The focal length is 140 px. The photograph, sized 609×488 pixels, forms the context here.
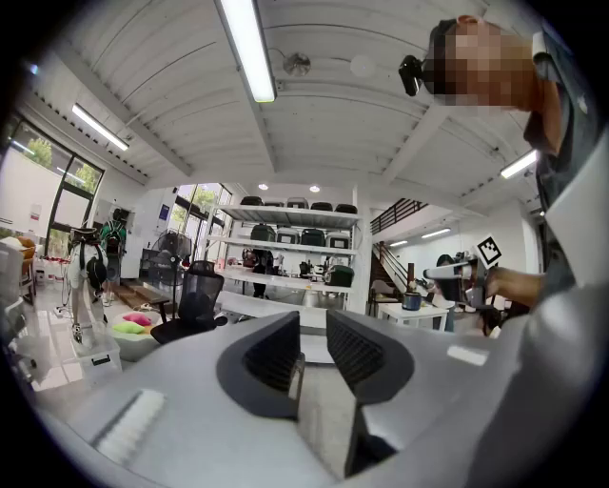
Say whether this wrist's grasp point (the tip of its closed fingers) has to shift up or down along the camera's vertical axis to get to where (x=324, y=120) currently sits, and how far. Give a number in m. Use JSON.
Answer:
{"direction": "up", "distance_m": 1.507}

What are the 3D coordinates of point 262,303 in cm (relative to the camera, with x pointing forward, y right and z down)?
(183.6, -62.4, 85.8)

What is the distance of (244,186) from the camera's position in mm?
6352

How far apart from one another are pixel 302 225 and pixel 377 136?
1.664 metres

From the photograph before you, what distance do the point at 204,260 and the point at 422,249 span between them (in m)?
6.570

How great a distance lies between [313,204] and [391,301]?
2.143m

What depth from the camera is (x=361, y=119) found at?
1.317m

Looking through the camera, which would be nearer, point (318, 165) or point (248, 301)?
point (248, 301)

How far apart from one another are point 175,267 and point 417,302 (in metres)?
3.413

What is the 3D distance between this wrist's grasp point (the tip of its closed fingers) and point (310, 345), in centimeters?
201.2

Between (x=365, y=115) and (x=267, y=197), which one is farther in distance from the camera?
(x=267, y=197)

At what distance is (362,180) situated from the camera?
2224 millimetres

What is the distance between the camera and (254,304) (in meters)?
1.742

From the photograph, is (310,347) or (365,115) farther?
(310,347)

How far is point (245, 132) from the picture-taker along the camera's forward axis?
159.9 centimetres

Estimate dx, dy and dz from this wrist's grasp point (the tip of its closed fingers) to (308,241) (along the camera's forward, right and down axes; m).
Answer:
(1.645, 0.011, -0.054)

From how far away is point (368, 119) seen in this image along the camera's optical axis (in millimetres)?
1293

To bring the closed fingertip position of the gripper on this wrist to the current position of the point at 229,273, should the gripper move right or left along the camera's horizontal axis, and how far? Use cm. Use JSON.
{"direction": "left", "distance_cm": 93.8}

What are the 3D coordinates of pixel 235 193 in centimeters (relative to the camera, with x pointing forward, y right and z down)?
(688.7, -379.8, -257.5)

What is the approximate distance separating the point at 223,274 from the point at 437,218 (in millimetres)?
4945

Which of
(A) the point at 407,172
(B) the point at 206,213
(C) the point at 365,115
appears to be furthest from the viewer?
(B) the point at 206,213

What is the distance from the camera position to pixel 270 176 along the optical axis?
2.337m

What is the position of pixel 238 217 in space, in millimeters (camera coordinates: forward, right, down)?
(2150, -1108, -383)

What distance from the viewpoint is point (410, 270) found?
12.936ft

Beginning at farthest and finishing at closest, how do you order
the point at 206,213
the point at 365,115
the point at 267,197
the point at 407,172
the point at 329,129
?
the point at 267,197, the point at 206,213, the point at 407,172, the point at 329,129, the point at 365,115

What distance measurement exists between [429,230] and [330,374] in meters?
5.592

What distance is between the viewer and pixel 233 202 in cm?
689.0
